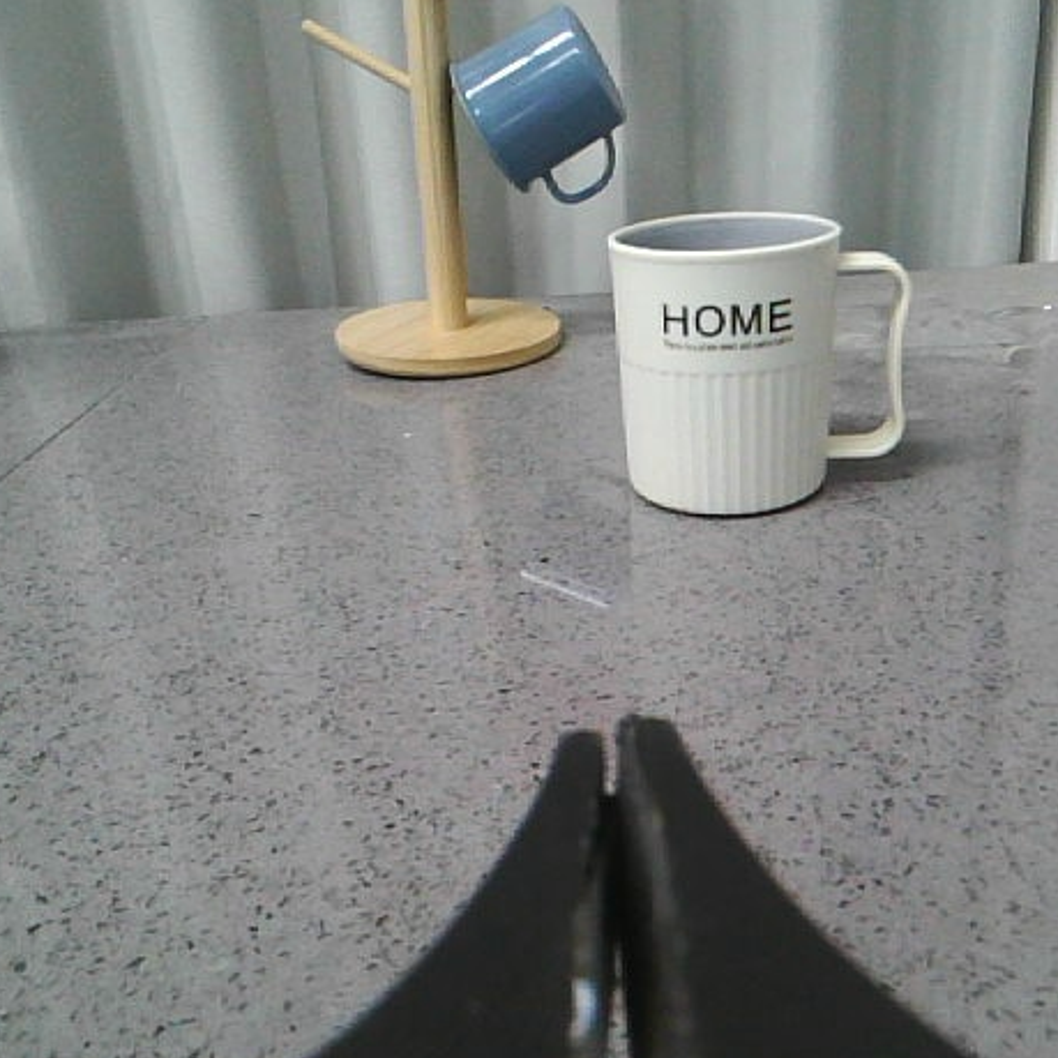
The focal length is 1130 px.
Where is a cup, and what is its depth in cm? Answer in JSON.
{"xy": [724, 367], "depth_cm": 38.7}
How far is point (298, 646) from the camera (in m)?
0.34
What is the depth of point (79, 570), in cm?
39.8
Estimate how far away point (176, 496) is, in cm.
45.9
